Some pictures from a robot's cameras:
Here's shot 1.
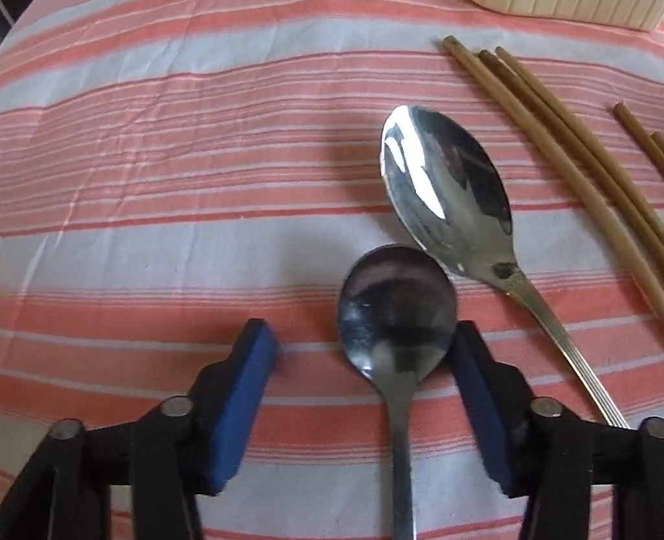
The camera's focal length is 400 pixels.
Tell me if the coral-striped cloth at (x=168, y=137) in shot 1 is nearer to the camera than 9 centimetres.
No
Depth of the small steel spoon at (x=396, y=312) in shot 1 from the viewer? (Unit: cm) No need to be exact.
11
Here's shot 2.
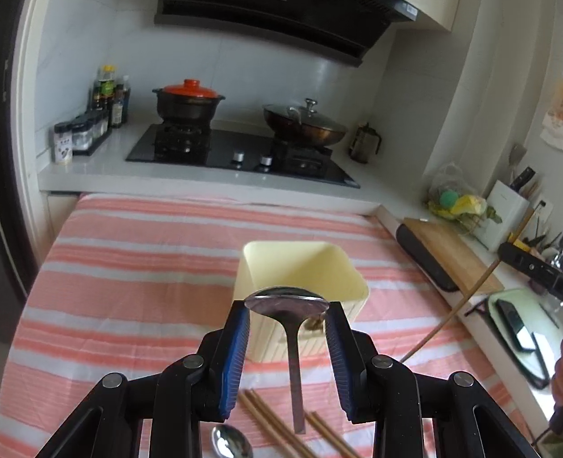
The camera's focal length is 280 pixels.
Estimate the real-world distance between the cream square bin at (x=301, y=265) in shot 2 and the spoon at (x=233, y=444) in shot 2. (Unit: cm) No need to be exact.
29
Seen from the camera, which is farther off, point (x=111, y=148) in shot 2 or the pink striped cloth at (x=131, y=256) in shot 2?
point (x=111, y=148) in shot 2
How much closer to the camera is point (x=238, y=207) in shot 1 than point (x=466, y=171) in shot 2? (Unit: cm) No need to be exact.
78
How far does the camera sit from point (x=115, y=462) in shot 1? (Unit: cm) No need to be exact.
7
